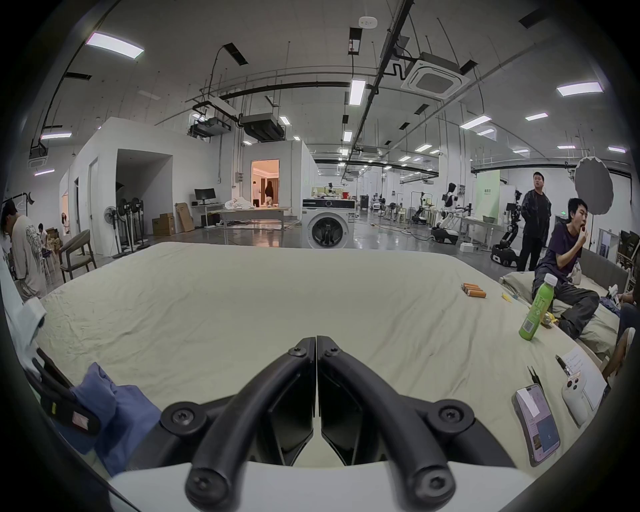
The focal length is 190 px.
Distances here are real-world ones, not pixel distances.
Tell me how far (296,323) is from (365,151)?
8.39m

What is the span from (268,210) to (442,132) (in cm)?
722.4

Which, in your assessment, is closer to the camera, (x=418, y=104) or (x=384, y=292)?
(x=384, y=292)

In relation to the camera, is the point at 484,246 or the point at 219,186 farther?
the point at 219,186

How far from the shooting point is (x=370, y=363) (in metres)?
0.29

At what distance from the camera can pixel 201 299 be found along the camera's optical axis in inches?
18.45

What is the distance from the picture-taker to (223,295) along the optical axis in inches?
19.91

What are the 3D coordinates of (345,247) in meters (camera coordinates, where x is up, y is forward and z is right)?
(0.105, 2.142, 0.284)

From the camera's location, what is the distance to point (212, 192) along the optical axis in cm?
542.8

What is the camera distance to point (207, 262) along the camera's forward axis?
76.1 cm

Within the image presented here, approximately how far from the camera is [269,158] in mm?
6359

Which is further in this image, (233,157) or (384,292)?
(233,157)

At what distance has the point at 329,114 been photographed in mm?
6896

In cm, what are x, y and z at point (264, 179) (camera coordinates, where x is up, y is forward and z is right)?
(310.2, 700.9, -223.9)

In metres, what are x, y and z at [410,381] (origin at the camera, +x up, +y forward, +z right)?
(-0.205, 0.244, 0.148)

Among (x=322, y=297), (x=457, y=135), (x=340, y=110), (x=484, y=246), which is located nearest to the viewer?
(x=322, y=297)

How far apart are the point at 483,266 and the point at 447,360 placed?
342.9cm

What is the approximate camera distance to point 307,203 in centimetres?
202.8

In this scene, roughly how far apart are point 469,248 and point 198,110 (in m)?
8.27

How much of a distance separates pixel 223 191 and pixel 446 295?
23.643 feet

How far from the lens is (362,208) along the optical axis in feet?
24.83

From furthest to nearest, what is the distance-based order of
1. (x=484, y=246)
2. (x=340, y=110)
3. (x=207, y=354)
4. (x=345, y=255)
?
1. (x=340, y=110)
2. (x=484, y=246)
3. (x=345, y=255)
4. (x=207, y=354)

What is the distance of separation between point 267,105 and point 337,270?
8.65m
